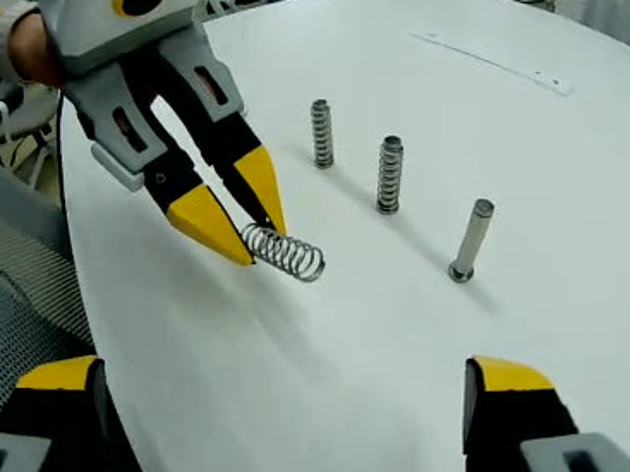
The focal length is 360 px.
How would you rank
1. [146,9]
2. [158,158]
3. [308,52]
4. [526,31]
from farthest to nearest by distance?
[526,31] > [308,52] > [158,158] > [146,9]

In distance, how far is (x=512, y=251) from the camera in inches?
9.10

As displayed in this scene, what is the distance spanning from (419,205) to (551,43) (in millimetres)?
590

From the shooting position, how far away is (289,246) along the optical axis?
0.539ft

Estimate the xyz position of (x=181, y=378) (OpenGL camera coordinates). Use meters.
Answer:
(-0.075, -0.084, -0.188)

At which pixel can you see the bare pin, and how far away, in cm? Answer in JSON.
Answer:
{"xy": [471, 241], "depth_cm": 19.6}

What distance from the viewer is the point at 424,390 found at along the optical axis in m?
0.18

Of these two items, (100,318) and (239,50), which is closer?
(100,318)

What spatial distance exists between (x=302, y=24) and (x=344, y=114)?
1.264 ft

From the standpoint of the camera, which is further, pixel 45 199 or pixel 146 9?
pixel 45 199

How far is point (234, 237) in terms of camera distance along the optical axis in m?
0.17

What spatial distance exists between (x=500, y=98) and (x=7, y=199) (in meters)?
0.55

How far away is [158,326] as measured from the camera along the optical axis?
0.693 ft

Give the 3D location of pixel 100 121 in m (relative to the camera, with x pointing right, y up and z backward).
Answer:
(-0.103, 0.054, -0.146)

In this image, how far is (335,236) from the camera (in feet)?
0.84

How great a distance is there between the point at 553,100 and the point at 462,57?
16.1cm

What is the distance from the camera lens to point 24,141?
192.7cm

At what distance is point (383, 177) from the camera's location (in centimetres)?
24.6
